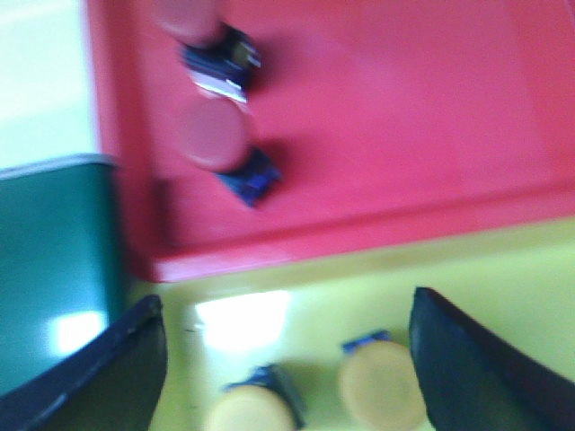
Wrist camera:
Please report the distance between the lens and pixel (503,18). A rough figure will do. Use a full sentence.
Seen from the camera, pixel (503,18) lies at a depth of 0.29 metres.
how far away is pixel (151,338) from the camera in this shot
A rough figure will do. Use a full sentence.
From the look of it, pixel (151,338) is 0.10 metres from the camera.
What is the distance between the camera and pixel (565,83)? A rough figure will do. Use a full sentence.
Pixel (565,83) appears at a camera distance of 0.28 metres.
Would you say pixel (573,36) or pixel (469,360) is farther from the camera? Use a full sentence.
Of pixel (573,36) and pixel (469,360), the more distant from the viewpoint is pixel (573,36).
